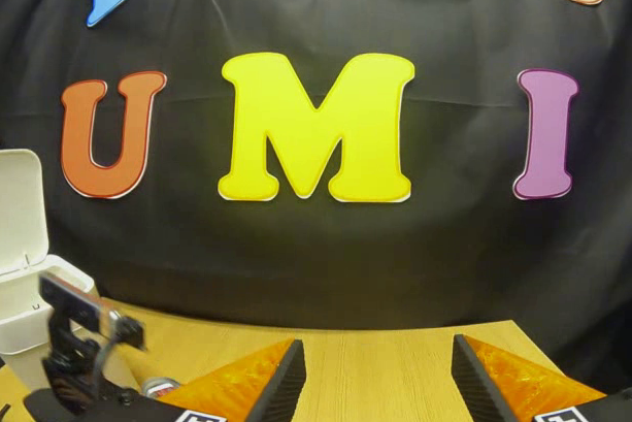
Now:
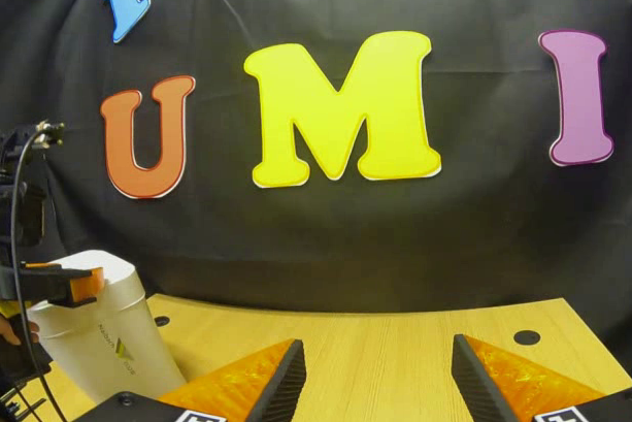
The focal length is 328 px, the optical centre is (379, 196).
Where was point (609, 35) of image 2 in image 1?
[583, 77]
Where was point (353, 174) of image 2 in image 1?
[322, 194]
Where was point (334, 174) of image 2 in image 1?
[304, 193]
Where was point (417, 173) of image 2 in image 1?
[386, 198]
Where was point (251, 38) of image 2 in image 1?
[233, 41]
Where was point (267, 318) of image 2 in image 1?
[221, 330]
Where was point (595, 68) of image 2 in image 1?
[565, 108]
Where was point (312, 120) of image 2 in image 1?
[287, 135]
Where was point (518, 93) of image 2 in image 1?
[491, 127]
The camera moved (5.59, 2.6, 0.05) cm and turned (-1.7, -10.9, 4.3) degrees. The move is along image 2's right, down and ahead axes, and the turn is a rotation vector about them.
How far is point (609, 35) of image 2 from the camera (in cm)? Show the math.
In image 1: (583, 77)
Lens distortion: too large to triangulate
Depth by eye ≈ 50.2 cm
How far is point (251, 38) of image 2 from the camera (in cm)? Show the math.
In image 1: (233, 41)
Lens distortion: too large to triangulate
Depth by eye ≈ 55.7 cm
